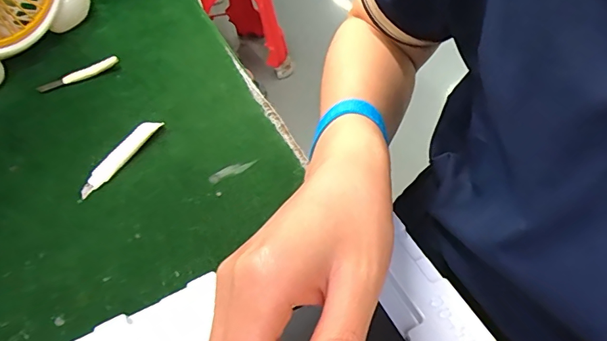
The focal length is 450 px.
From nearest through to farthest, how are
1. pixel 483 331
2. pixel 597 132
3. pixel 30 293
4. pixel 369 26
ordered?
pixel 597 132, pixel 483 331, pixel 30 293, pixel 369 26

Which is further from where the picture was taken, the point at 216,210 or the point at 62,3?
the point at 62,3

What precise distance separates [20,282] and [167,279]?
11.2 cm

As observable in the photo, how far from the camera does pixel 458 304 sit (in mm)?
272

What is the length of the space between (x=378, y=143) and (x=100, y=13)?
0.482m

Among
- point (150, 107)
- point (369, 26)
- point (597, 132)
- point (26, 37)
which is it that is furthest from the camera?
point (26, 37)

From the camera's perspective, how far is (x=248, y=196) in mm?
359

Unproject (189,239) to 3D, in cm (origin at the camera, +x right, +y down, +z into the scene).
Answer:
(-8.5, 5.2, 33.8)

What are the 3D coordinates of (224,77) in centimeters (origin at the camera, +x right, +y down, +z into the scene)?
(-8.0, -9.4, 46.0)

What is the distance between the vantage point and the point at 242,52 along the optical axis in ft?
5.585

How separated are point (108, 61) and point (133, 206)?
201 millimetres

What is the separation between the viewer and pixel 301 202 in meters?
0.201

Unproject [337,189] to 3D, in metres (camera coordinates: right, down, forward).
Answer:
(0.015, 0.009, 0.203)

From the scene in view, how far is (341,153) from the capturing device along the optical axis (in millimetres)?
233

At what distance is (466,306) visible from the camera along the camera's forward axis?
271 mm

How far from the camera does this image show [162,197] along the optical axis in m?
0.367

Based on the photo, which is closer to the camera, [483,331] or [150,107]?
[483,331]

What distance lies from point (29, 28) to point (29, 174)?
0.661 ft

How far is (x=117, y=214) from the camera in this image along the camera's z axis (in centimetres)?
36.0

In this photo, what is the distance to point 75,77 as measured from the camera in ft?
1.567

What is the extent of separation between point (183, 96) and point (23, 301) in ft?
0.739

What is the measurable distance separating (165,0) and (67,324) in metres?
0.416
